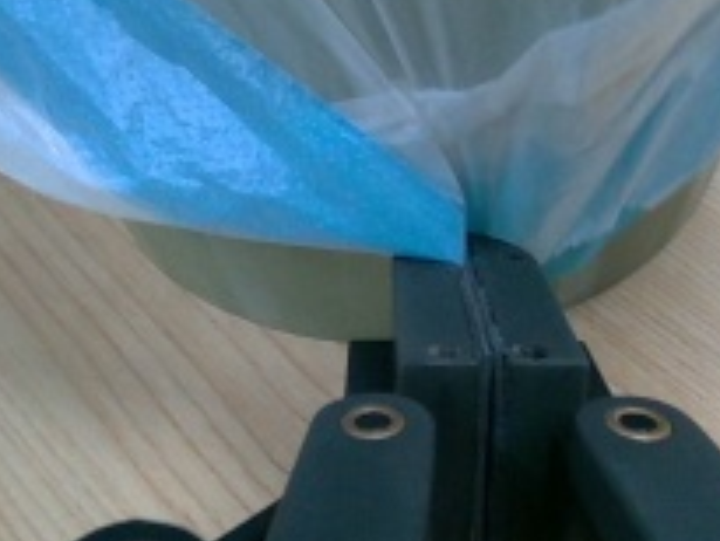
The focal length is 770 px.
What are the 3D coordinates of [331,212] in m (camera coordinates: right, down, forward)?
(-0.004, -0.008, 0.100)

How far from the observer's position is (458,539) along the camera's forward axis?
0.271ft

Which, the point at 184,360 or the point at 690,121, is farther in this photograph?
the point at 184,360

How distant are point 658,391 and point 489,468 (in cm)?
7.7

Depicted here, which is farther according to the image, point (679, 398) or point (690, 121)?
point (679, 398)

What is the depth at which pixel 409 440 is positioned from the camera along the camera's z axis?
0.068 meters

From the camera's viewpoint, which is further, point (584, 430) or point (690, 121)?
point (690, 121)

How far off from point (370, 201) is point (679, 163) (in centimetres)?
6.9

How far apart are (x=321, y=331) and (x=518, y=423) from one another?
0.086 meters

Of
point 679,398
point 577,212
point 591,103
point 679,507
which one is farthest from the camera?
point 679,398

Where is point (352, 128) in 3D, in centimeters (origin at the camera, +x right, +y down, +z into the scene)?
(-0.1, -1.8, 9.6)

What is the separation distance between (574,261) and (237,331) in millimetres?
73

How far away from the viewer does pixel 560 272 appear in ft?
0.484

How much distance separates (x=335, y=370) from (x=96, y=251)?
0.235ft

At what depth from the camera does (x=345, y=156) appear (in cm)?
9.6

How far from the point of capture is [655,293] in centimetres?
16.0

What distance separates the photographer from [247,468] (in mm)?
145

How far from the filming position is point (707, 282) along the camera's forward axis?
0.160m

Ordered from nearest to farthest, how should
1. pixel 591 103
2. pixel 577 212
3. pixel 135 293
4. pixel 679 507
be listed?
pixel 679 507 < pixel 591 103 < pixel 577 212 < pixel 135 293

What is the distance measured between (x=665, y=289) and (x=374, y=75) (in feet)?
0.291

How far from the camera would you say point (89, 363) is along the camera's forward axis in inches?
6.54

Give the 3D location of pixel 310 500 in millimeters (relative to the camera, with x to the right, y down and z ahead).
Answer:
(-4, 19, 62)

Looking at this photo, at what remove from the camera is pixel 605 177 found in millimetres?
113
